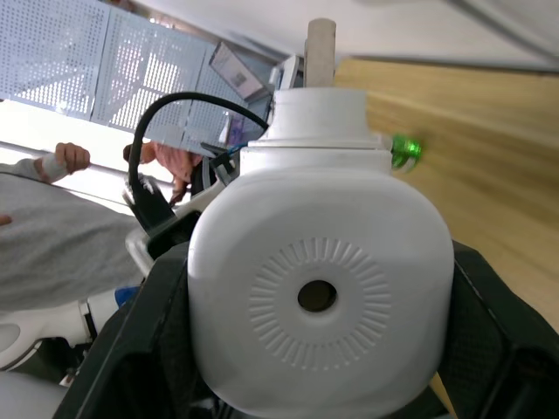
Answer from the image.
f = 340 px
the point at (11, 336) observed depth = 12.4 inches
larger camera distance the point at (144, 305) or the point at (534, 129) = The point at (534, 129)
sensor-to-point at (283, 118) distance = 3.1 inches
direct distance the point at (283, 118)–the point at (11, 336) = 14.8 inches
